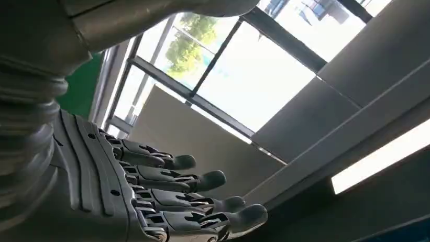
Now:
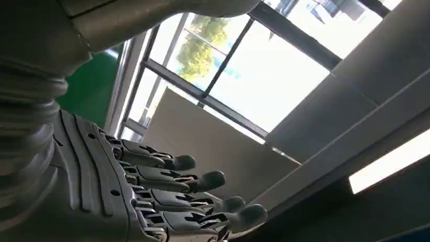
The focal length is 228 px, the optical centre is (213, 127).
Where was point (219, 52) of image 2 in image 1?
[208, 51]
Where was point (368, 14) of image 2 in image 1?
[352, 19]
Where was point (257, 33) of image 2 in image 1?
[247, 33]
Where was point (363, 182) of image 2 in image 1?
[345, 182]
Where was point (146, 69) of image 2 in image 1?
[133, 67]
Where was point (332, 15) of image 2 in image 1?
[320, 18]
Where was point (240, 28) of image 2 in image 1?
[229, 27]
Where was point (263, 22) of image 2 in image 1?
[251, 22]
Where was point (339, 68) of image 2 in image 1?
[324, 71]
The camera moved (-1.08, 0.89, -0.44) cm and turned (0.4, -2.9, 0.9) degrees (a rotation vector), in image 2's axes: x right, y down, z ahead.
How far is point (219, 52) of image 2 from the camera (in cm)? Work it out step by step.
In image 1: (208, 51)
Lens distortion: small
Corrected for the turn = (208, 51) rotated by (-0.4, 2.9, -0.9) degrees = (218, 53)
Parallax in x = 218 − 219 = -1 px, too small to triangulate
Depth by eye ≈ 256.6 cm
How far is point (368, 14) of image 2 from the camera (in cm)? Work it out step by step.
In image 1: (352, 19)
Lens distortion: small
Corrected for the turn = (352, 19) rotated by (-0.4, 2.9, -0.9) degrees = (366, 15)
Parallax in x = 366 − 368 = -2 px, too small to triangulate
Depth by eye ≈ 204.5 cm
